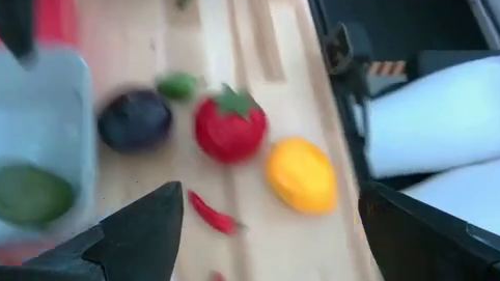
Q: How far must the arm move sideways so the gripper is aligned with the red tomato @ (229, 117)?
A: 2.0 cm to the left
Q: if the hand moves 9 cm straight ahead, does it still fall short of the red tomato @ (229, 117)
A: Yep
